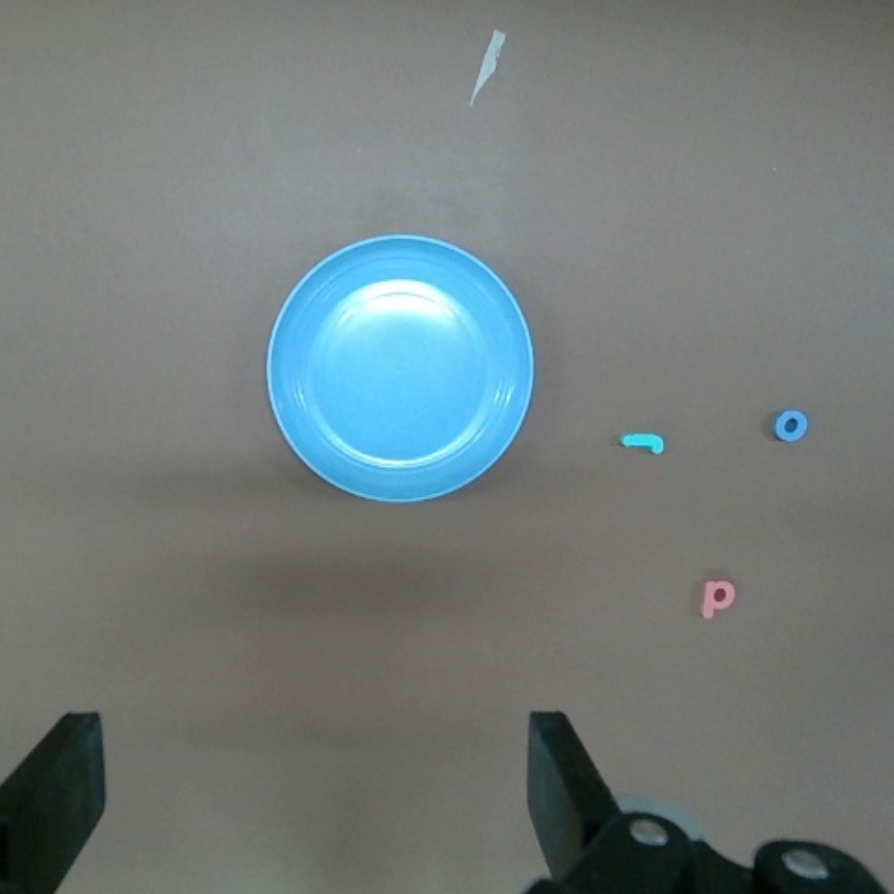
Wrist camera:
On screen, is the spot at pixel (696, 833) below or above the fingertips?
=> In the photo, the spot at pixel (696, 833) is below the fingertips.
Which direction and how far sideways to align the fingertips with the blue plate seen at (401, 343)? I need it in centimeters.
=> To be in line with the blue plate seen at (401, 343), the fingertips should slide 3.8 cm right.
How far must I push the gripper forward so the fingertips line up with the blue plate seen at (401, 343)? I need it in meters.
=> Moving straight along its axis, the tool tip reaches the level of the blue plate seen at (401, 343) after 0.393 m.
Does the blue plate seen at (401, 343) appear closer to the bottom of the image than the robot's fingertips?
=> No.
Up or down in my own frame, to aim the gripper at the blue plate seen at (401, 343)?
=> In the gripper's own frame, pointing straight at the blue plate seen at (401, 343) requires the gripper to move up.
